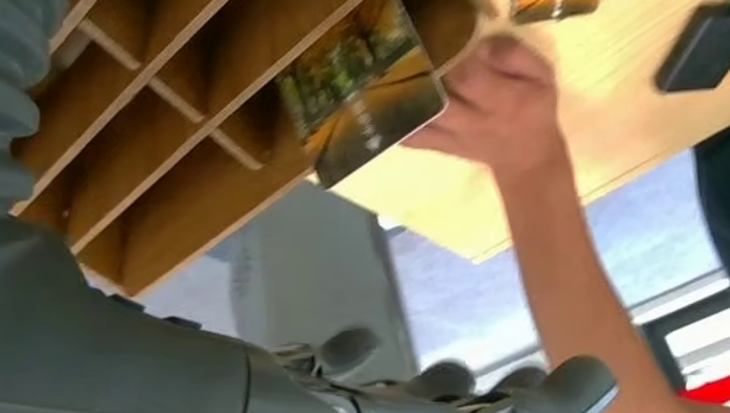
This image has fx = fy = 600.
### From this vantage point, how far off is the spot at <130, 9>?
21.8 centimetres.

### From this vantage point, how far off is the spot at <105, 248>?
28.5 centimetres.

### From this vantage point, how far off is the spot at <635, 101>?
45.8 centimetres.

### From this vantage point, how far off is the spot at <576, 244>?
42.2 centimetres.

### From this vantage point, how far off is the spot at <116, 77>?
22.2 centimetres.

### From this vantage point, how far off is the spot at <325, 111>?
21.6 centimetres.

